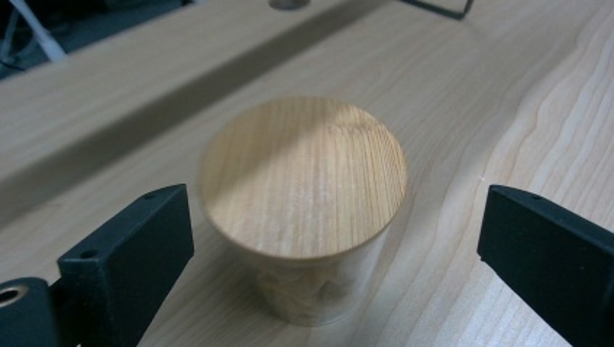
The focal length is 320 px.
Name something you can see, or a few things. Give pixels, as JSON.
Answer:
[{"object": "small wooden cup", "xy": [303, 195]}]

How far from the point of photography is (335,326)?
0.190 meters

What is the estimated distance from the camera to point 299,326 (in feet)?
0.619

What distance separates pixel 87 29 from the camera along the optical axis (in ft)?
5.265

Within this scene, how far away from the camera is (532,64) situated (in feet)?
1.129

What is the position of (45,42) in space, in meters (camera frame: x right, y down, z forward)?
(-1.183, -0.594, 1.411)

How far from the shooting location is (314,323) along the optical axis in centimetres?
18.3

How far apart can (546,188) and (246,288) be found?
0.777 ft

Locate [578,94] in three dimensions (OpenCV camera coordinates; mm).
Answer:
(268, -79, 309)

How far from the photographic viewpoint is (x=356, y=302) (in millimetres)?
198

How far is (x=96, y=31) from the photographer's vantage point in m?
1.597

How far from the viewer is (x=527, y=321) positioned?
188mm

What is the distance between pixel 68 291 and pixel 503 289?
0.743 feet
